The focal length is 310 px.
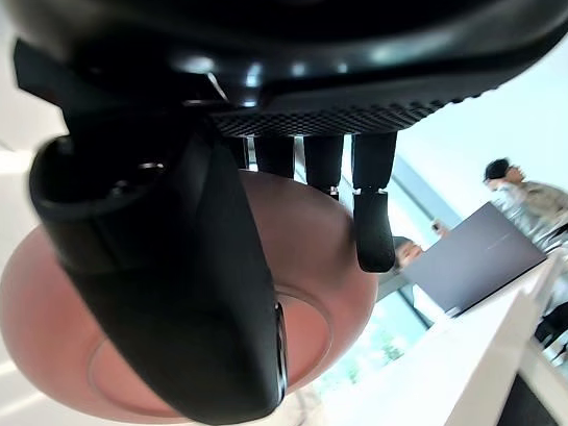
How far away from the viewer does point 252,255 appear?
6.6 centimetres

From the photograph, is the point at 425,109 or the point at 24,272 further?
the point at 24,272

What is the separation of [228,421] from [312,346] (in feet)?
0.154

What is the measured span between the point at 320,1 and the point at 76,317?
0.099 m

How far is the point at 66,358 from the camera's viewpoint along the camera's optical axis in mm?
97

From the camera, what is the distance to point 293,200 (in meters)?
0.105

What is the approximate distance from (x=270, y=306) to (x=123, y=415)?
0.081m

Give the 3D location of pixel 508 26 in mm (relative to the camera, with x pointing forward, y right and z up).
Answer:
(45, 33, 28)

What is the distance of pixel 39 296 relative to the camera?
0.299 ft

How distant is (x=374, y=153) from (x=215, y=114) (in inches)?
2.55

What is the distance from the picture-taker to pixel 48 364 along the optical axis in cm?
9.8

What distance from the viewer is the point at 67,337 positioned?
0.095m

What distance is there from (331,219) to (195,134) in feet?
0.222

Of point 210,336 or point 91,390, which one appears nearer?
point 210,336

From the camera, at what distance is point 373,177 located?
11.1 cm

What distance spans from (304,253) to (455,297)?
3.487 ft

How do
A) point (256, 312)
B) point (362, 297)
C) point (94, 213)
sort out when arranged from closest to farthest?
point (94, 213), point (256, 312), point (362, 297)

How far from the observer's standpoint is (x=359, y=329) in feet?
0.393

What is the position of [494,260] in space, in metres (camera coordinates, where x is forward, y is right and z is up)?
(0.901, 0.625, -0.142)

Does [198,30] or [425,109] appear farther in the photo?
[425,109]

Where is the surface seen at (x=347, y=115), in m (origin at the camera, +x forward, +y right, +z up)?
(0.069, 0.014, 0.021)

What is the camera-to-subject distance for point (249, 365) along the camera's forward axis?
63 mm

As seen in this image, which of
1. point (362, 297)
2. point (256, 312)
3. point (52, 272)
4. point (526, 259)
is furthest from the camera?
point (526, 259)
